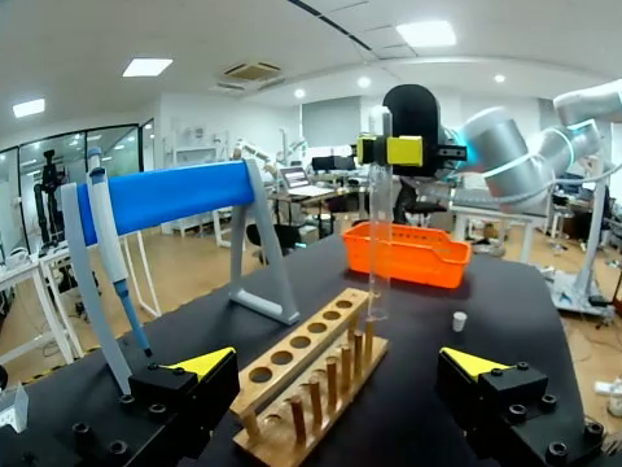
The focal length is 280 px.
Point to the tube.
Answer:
(381, 225)

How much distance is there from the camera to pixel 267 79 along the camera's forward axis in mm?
4250

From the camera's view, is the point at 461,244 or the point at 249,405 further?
the point at 461,244

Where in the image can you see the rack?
[309, 382]

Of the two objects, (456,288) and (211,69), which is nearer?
(456,288)

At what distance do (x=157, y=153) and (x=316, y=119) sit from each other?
362.4 centimetres

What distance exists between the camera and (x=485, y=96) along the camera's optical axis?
3.868 metres

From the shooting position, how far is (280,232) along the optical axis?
4.755 feet

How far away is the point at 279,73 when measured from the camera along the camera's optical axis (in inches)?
157.21

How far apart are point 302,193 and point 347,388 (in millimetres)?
2044

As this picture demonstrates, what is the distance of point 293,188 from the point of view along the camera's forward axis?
2.418 metres

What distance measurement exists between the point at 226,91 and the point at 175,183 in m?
5.230

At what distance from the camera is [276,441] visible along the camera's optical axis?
0.210 metres

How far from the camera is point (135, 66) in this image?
253.5 centimetres

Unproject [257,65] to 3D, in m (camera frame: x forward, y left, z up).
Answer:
(3.531, 0.855, 2.520)

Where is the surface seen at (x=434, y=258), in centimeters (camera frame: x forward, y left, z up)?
(51.8, -25.0, -4.9)

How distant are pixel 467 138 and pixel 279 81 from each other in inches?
190.55

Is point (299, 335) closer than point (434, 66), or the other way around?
point (299, 335)

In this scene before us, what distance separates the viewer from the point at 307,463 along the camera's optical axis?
194 mm
